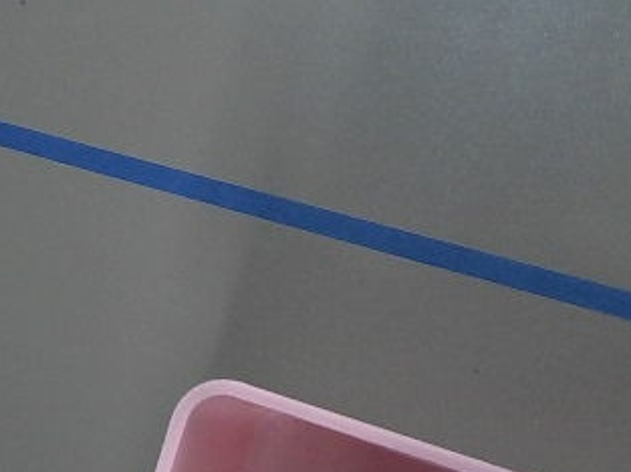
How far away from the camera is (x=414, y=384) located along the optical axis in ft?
1.17

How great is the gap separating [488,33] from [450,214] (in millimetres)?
73

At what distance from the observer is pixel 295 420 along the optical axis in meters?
0.35

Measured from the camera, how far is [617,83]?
14.35 inches

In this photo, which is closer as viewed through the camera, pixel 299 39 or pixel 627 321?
pixel 627 321

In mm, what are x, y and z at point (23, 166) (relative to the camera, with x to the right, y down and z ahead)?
(-123, -29, 382)

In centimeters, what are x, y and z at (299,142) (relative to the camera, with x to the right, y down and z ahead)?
(-0.7, -3.7, 37.3)

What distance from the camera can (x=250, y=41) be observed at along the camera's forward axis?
0.38 meters

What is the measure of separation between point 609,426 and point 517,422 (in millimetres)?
32

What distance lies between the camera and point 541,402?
351 millimetres

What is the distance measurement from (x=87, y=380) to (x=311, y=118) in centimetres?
13.8

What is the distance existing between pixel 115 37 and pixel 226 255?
10.5 cm

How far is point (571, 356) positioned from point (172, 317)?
151mm

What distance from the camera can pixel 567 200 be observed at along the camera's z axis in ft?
1.18

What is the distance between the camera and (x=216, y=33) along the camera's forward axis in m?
0.38

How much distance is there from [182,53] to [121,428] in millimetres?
154

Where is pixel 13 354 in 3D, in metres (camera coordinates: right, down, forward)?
(-0.123, 0.048, 0.372)

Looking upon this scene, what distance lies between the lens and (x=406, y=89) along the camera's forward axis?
37.1 centimetres

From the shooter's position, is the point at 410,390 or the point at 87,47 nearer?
the point at 410,390

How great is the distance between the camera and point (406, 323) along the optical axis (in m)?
0.36
